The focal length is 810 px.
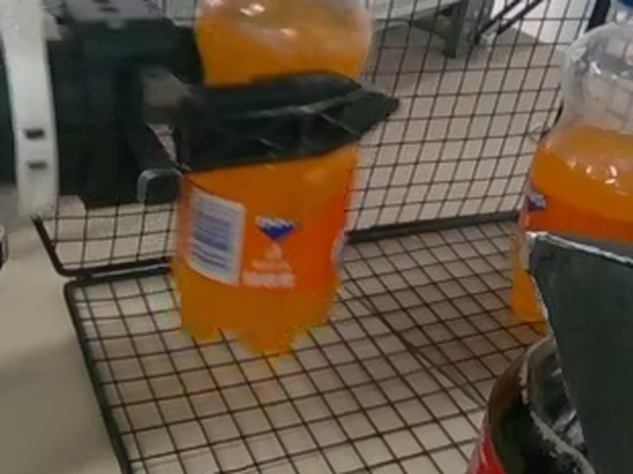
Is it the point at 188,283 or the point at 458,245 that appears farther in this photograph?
the point at 458,245

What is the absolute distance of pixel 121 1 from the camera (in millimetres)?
248

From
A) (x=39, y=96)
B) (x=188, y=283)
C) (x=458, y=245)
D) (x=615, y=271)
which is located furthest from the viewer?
(x=458, y=245)

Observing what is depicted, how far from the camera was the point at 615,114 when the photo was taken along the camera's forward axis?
1.067 feet

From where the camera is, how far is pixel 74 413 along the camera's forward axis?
290 mm

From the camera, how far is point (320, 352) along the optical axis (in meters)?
0.339

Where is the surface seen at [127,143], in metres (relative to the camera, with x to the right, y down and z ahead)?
(-0.058, -0.029, 0.243)

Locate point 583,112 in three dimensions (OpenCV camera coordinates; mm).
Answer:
(105, -50, 334)

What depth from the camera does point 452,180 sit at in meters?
0.481

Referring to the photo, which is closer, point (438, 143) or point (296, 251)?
point (296, 251)

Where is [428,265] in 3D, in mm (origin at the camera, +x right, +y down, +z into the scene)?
(53, 13, 405)

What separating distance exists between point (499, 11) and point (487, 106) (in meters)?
0.175

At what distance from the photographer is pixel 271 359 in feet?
1.081

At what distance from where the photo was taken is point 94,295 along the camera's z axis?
1.125 ft

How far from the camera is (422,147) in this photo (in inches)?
19.97

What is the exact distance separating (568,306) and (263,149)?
0.530 ft

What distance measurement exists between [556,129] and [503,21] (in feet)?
1.299

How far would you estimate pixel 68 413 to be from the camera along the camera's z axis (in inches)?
11.41

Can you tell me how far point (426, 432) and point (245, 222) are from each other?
107 mm

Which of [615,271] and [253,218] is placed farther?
[253,218]

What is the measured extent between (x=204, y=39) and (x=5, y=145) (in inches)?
2.85

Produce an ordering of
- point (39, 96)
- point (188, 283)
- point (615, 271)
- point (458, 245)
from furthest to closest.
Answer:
point (458, 245)
point (188, 283)
point (39, 96)
point (615, 271)

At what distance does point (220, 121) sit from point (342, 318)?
145 mm
